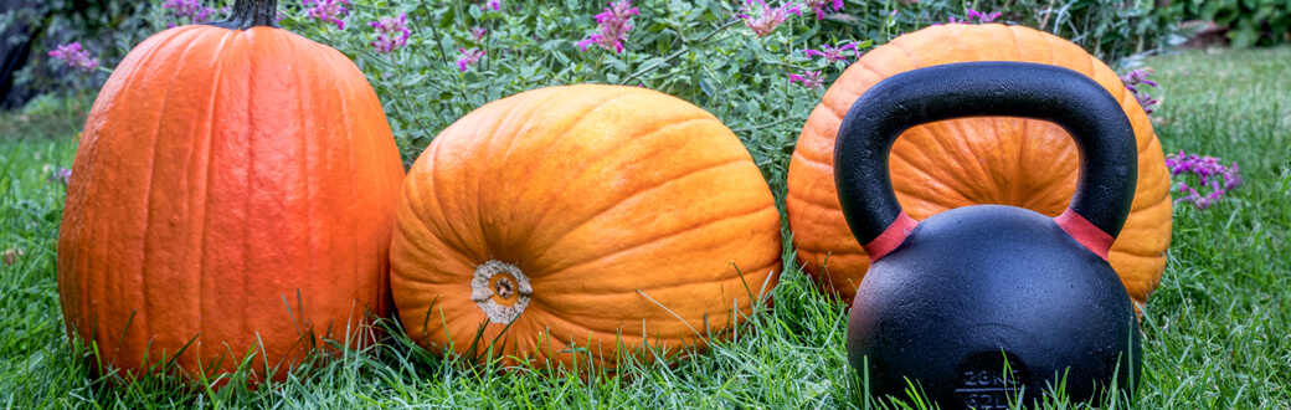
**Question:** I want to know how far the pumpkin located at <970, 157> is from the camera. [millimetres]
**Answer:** Approximately 795 mm

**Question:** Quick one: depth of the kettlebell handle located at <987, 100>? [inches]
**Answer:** Approximately 24.6 in

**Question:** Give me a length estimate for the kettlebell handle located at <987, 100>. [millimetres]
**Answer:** Approximately 182 mm

